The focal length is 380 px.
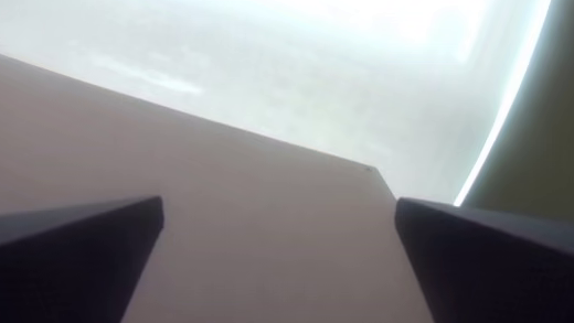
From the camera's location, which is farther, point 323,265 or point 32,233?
point 323,265

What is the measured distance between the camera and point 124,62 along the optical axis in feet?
2.01

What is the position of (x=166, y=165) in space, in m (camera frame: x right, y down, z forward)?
(-0.133, 0.007, 0.405)

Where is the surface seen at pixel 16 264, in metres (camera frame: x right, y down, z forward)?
(-0.043, 0.018, 0.048)

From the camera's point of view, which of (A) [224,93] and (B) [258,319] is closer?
(B) [258,319]

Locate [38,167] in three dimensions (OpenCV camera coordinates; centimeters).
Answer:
(-23.7, 1.3, 30.7)

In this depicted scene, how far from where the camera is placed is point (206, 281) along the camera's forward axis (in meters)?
0.28

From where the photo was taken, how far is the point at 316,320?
279 millimetres

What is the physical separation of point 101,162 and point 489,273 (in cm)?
37.4

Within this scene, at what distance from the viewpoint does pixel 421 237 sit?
95 mm

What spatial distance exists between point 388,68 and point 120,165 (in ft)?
1.60

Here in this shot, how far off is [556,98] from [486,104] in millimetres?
160

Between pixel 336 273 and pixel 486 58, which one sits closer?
pixel 336 273

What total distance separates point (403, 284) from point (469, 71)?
498mm

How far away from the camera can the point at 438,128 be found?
2.356ft

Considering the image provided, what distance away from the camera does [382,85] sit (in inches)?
26.34

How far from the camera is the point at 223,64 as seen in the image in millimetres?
632

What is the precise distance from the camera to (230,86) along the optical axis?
25.55 inches

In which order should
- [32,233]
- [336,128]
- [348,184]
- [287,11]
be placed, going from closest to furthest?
[32,233], [348,184], [287,11], [336,128]

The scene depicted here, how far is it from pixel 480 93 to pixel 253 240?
0.58m

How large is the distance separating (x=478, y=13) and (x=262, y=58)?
425 mm

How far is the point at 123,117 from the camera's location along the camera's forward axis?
464 mm

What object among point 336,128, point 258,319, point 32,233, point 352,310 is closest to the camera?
point 32,233
